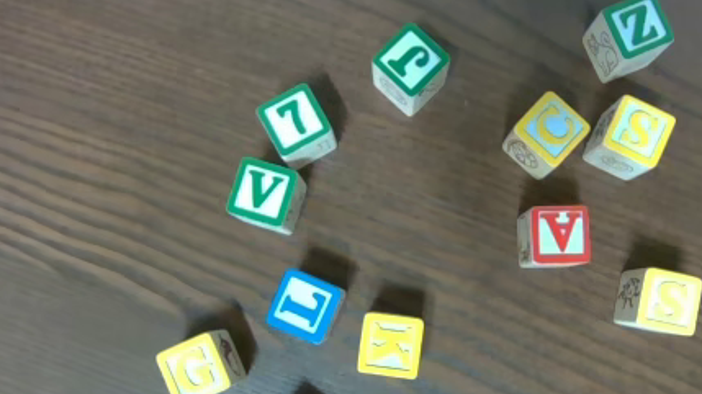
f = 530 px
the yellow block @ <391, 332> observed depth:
26.4cm
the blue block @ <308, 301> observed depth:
26.5cm
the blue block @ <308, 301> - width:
3.1cm
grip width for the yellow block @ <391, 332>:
3.0cm
